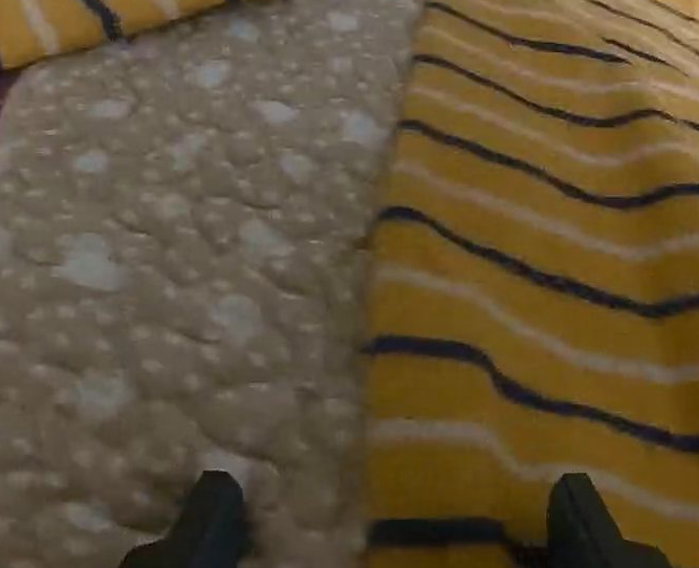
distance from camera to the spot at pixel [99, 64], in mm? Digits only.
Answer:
201
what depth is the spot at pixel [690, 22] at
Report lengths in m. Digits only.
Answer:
0.30
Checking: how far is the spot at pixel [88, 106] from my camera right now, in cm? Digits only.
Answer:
19
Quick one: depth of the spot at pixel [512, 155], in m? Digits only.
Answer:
0.21
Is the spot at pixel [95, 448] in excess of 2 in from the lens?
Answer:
Yep.
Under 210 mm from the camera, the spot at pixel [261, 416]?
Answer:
Yep.
